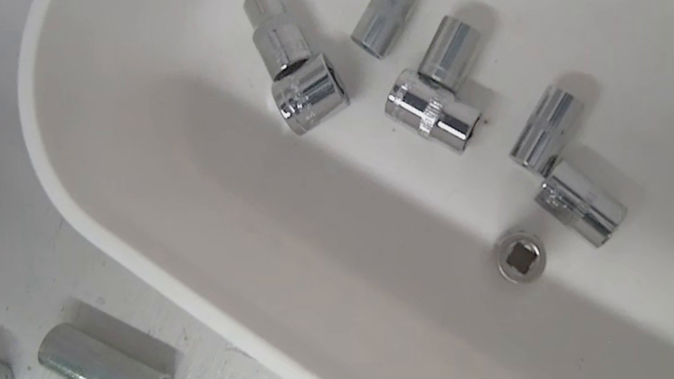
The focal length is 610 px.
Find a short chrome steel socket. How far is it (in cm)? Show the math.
Pixel: (424, 105)
Edge pixels: (392, 88), (472, 133)
Span in the image = √((472 - 392)² + (133 - 88)²) = 92 px
Real span ≈ 3.0 cm
Depth = focal length × real span / span in the image = 610 × 3.0 / 92 = 19.9 cm
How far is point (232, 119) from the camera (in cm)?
22.5
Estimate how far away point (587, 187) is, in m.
0.19
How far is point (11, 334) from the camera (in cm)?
24.1
